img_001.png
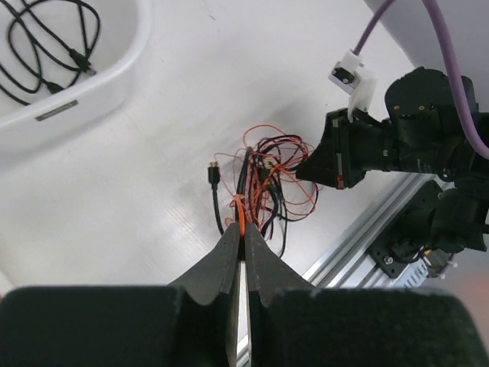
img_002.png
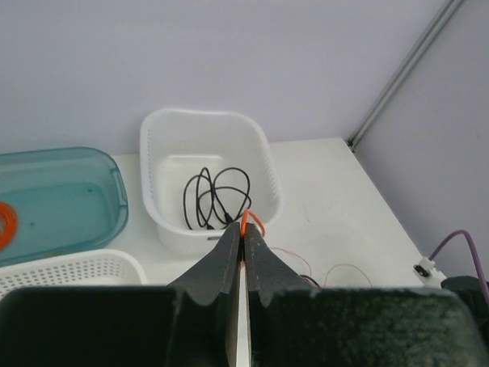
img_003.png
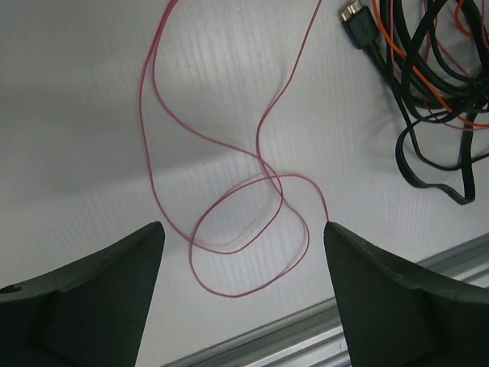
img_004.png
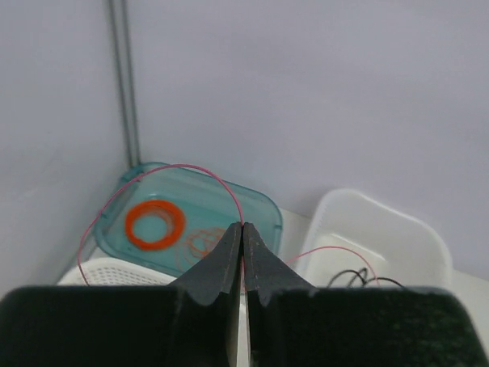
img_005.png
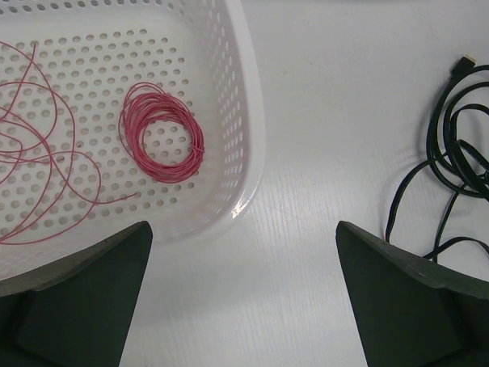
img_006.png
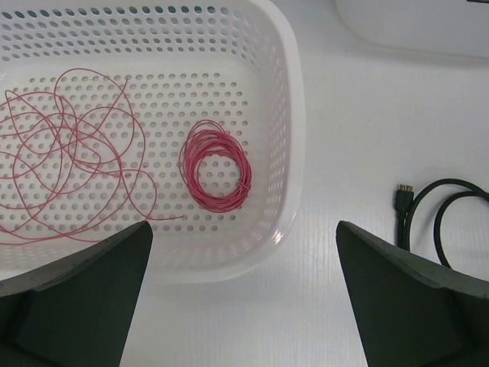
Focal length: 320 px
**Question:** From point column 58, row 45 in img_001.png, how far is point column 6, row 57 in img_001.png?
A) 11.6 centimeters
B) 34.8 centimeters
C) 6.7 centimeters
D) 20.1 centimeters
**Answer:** C

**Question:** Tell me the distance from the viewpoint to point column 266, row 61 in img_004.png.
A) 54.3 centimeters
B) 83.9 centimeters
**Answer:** A

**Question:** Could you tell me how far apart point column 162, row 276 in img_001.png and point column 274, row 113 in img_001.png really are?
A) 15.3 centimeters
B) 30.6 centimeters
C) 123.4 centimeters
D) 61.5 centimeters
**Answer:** B

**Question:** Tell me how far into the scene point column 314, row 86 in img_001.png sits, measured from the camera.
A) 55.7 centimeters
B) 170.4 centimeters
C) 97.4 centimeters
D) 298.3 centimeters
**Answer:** A

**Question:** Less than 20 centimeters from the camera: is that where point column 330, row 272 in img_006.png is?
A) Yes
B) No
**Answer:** B

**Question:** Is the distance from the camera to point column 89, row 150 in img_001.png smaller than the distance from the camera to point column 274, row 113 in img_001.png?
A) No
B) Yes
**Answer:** B

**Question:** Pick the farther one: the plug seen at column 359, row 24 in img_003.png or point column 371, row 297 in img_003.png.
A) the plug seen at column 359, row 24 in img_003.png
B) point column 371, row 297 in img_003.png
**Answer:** A

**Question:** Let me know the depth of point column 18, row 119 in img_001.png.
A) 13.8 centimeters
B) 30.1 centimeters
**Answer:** B

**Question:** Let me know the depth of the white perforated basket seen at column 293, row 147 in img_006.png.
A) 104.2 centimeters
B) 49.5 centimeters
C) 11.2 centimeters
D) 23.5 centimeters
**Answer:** D

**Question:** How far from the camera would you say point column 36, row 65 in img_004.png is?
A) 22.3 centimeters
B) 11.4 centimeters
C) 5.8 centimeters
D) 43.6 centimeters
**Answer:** D

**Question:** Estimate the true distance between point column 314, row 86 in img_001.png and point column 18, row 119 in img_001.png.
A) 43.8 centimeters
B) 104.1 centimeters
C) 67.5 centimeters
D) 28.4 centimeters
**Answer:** A

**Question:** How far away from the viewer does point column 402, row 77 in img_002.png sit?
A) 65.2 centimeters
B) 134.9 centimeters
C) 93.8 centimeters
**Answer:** C

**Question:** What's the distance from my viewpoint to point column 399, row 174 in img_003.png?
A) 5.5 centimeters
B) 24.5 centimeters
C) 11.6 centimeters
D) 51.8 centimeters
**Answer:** B

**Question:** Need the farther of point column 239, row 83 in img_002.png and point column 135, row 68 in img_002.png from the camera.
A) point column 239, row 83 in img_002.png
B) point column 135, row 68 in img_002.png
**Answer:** A

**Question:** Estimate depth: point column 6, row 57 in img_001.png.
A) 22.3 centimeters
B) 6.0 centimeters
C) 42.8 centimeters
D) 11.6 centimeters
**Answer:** C

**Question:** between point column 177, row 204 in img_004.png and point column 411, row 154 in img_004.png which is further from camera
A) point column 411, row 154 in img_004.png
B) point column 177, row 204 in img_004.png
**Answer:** B

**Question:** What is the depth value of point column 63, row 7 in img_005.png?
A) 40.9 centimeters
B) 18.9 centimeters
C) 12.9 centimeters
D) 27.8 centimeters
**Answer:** D

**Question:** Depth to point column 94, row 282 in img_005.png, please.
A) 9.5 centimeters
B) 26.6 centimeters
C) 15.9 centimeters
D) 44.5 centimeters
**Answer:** A

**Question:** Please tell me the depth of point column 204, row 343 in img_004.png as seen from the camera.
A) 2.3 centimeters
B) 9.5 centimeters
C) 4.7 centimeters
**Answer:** C

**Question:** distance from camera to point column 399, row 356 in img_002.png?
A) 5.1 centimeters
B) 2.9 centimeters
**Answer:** B

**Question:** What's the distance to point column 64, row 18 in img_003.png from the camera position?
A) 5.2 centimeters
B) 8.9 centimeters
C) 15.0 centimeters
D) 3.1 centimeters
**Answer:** C

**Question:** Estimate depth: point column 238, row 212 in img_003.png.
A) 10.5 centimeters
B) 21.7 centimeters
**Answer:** B

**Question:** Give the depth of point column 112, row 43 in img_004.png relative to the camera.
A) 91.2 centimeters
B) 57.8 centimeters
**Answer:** B

